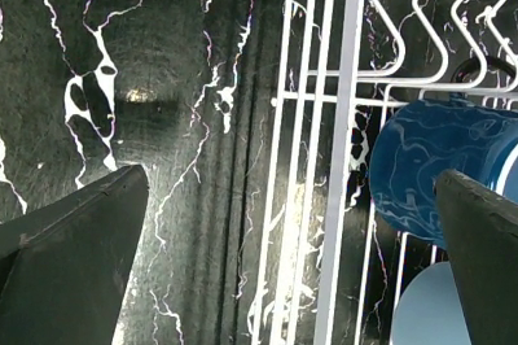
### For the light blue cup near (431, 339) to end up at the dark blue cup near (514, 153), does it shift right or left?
Right

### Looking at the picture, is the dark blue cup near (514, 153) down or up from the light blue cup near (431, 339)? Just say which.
Up

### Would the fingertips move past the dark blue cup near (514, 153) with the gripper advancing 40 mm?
No

